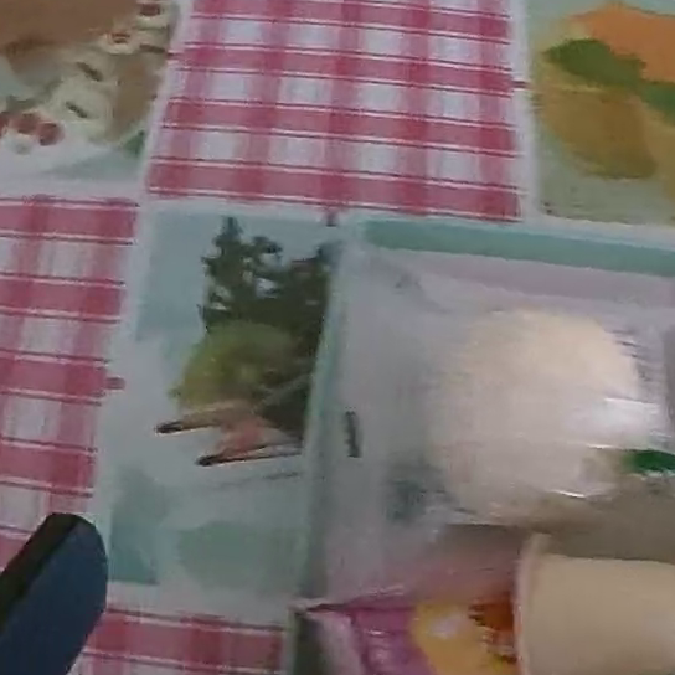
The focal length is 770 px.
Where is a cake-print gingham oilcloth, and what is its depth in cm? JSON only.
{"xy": [338, 75], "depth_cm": 26.7}
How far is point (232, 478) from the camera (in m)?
0.205
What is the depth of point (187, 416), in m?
0.211
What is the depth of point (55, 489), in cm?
19.6
